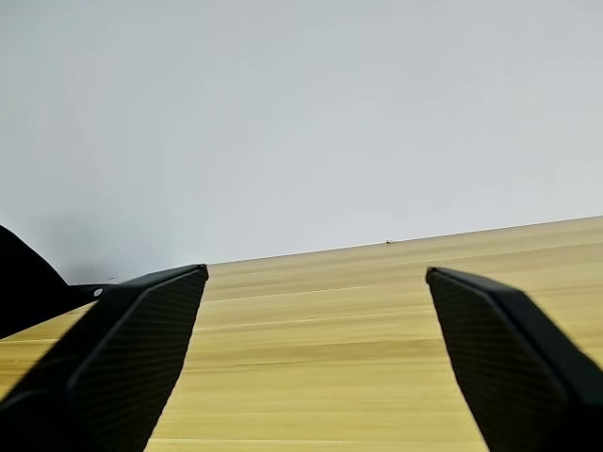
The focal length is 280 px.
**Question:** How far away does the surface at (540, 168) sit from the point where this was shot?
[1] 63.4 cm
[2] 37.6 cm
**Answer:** 1

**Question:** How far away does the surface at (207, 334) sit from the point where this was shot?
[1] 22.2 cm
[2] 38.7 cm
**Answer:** 2

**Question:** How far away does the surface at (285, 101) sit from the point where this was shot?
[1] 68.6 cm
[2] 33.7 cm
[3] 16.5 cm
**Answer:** 1

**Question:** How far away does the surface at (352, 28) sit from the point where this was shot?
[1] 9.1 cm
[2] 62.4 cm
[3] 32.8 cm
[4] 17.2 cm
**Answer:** 2

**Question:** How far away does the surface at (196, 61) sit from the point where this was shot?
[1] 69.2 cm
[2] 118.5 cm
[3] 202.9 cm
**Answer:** 1

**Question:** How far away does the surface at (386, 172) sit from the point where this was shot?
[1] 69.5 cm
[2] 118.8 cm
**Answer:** 1

